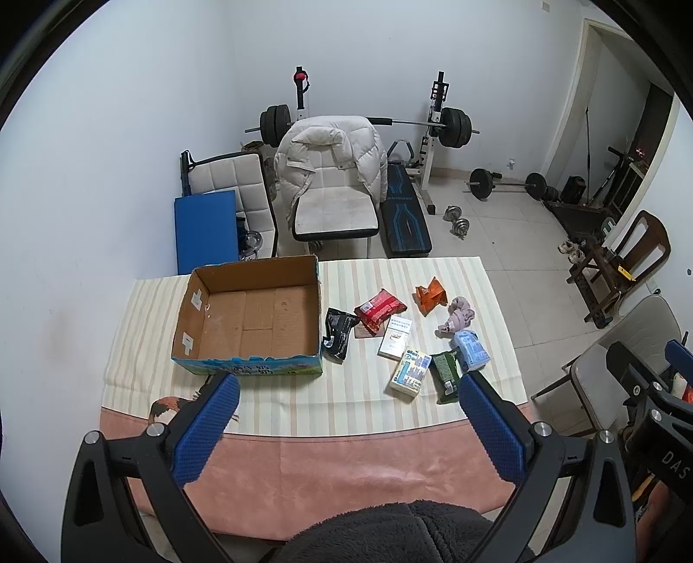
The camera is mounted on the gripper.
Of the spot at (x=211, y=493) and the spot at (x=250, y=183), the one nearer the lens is the spot at (x=211, y=493).
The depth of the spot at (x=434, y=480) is 431mm.
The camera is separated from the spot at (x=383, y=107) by 1754mm.
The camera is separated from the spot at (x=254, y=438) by 481mm.
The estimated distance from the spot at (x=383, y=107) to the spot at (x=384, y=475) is 2298mm.
